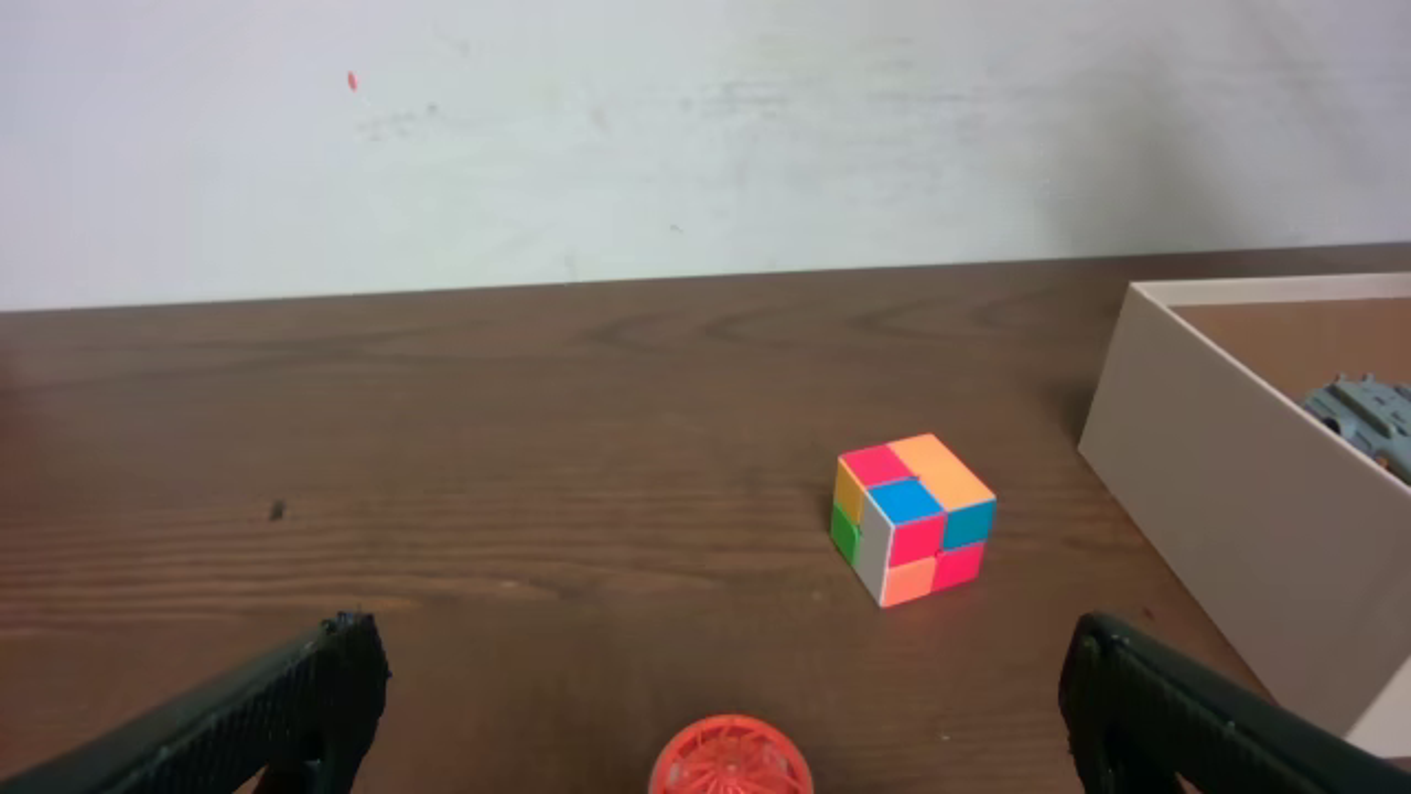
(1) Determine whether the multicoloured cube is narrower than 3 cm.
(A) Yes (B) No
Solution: (B)
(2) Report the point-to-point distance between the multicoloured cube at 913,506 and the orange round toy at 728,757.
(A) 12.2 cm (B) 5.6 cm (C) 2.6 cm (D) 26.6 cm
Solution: (A)
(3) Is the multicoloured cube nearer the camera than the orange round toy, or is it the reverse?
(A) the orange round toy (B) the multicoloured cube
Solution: (A)
